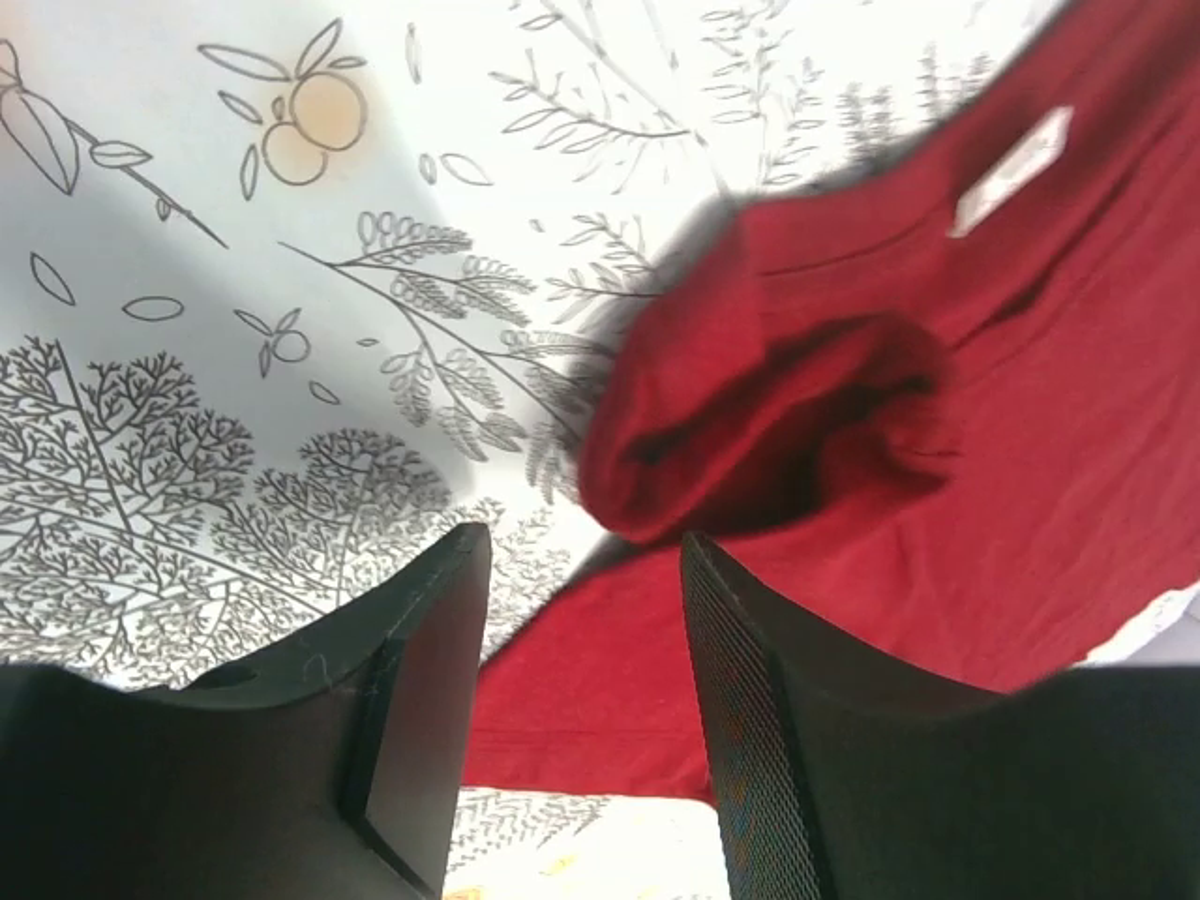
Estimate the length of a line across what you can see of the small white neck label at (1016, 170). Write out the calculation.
Real size: about 3.7 cm
Endpoints: (950, 235), (1072, 116)
Size in the image = sqrt((1072 - 950)^2 + (235 - 116)^2) = 170 px
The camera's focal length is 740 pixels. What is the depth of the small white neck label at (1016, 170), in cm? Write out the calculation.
Distance from the camera = focal length * real size / size in the image = 740 * 3.7 / 170 = 16.1 cm
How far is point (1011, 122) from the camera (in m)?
0.16
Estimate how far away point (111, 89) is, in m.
0.09
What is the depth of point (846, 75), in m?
0.14
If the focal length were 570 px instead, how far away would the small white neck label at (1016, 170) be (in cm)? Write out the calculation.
Distance from the camera = focal length * real size / size in the image = 570 * 3.7 / 170 = 12.4 cm
